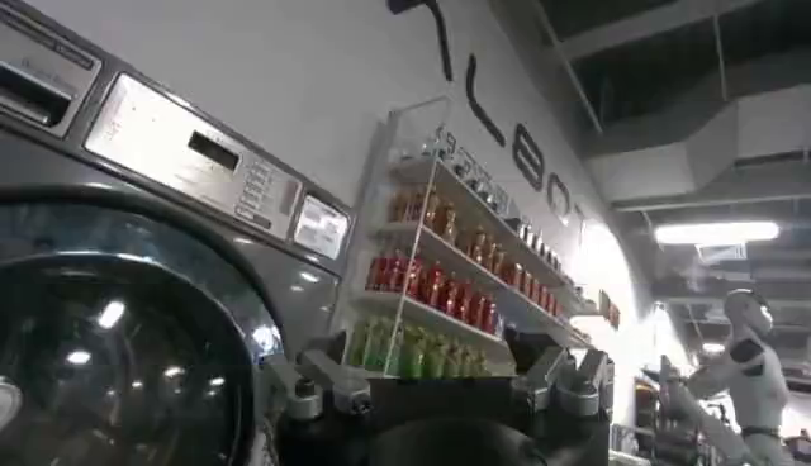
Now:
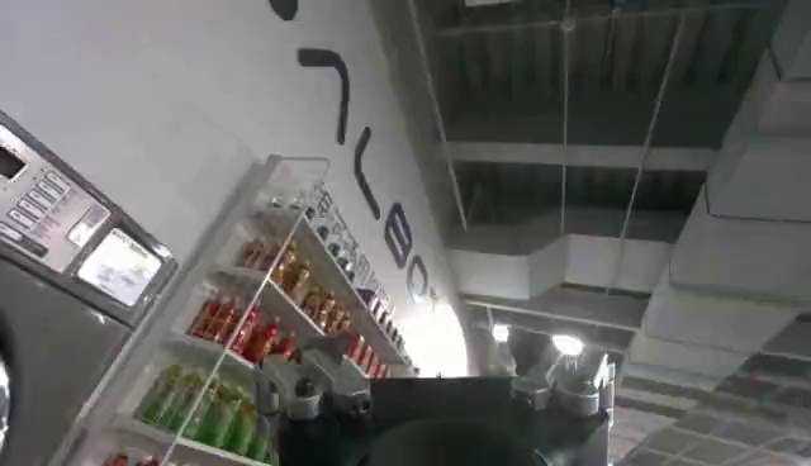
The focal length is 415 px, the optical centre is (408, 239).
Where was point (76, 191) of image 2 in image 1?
[276, 171]
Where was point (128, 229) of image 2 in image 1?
[318, 195]
